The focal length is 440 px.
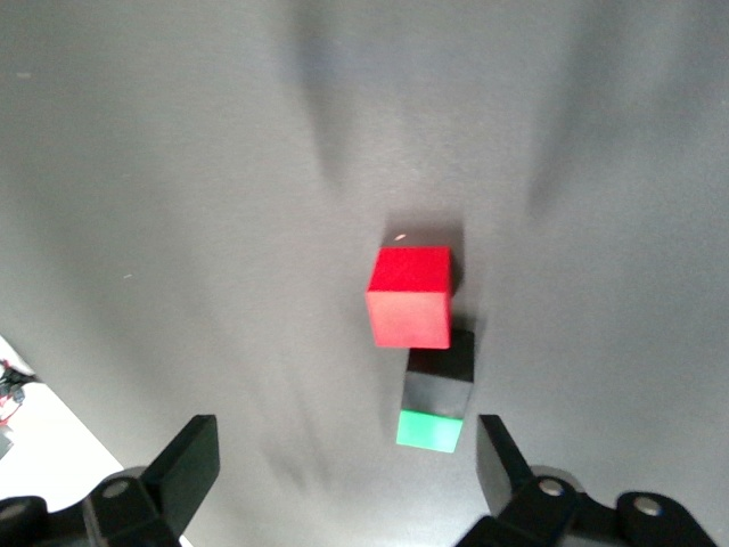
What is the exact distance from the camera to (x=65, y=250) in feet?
0.846

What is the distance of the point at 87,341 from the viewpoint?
0.312m

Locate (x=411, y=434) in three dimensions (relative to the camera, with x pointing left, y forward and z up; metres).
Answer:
(-0.025, 0.247, -0.089)

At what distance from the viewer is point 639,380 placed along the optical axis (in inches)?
9.36

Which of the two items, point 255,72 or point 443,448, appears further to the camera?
point 443,448

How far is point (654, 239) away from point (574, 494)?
132 mm

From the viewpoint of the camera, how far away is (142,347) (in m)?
0.304

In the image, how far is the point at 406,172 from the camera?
0.189 metres

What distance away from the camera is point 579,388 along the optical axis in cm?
25.0

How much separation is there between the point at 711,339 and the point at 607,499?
6.59 inches

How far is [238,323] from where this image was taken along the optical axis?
27.0 cm

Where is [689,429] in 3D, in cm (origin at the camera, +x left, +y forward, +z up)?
(-18.8, 25.4, -9.0)

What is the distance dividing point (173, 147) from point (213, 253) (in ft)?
0.196

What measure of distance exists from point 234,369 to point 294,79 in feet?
0.658

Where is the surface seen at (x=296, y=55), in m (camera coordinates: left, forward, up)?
(0.027, 0.168, 0.084)

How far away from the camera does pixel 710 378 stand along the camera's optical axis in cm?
22.8

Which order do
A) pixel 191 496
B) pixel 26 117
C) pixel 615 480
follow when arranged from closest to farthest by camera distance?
1. pixel 191 496
2. pixel 26 117
3. pixel 615 480

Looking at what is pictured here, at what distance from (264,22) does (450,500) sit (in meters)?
0.357

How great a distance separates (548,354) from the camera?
239 millimetres

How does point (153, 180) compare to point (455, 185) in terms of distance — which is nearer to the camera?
point (455, 185)

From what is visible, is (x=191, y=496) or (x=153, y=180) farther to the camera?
(x=153, y=180)

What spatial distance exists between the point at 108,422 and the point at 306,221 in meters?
0.303

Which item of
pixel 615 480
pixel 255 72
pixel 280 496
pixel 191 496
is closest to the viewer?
pixel 191 496
